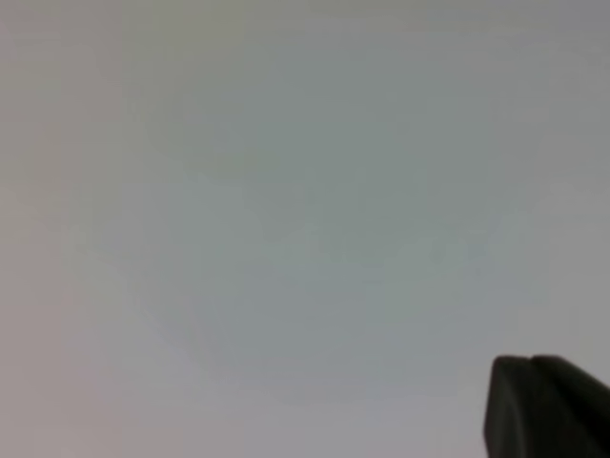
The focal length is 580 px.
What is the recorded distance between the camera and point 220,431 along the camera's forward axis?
479 millimetres

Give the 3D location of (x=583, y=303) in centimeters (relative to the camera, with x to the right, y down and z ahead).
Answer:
(22.3, 4.5, 45.1)

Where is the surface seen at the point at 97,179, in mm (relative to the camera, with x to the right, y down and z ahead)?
(-148, -50, 440)

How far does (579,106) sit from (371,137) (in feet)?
0.491

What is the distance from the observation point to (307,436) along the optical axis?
0.479 m

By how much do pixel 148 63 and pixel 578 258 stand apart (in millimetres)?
350

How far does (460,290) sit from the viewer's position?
1.475 ft

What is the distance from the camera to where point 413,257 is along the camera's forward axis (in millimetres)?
445

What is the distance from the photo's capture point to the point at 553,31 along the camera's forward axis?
1.340 ft

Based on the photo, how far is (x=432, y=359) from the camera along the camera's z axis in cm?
46.3

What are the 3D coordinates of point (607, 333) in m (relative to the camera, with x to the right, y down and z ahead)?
(0.244, 0.068, 0.455)

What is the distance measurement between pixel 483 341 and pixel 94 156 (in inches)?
13.01

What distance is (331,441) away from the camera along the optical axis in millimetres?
479

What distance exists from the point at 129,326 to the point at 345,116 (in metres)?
0.235

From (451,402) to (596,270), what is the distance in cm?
15.1

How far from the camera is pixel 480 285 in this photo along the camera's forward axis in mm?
448

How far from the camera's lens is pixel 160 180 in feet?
1.437

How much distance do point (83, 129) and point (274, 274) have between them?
0.587 feet
